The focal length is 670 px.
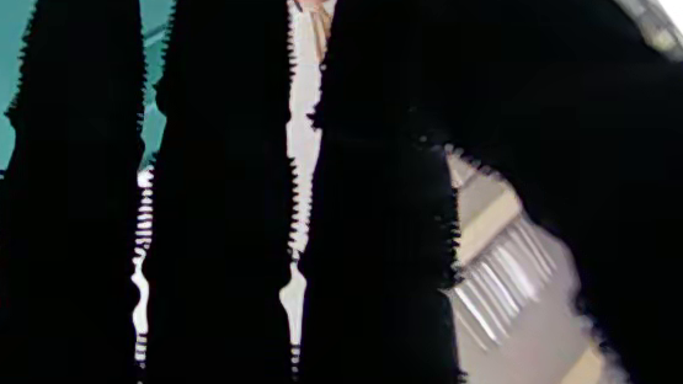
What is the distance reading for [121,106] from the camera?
9.9 cm

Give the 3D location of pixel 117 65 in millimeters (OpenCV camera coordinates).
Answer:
(-34, -19, 98)

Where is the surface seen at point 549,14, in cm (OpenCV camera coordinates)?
(2.2, -1.9, 7.7)

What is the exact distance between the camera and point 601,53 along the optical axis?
7.3 cm

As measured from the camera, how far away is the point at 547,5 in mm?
77

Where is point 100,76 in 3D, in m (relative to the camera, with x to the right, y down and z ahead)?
(-0.036, -0.017, 0.096)

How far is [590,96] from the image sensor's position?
0.230 ft

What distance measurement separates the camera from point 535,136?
73 mm

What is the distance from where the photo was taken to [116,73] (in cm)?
9.8

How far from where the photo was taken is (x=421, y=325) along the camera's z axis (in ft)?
0.346

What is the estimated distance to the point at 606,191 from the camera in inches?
2.63

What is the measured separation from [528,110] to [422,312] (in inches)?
1.67

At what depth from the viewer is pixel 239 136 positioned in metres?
0.101
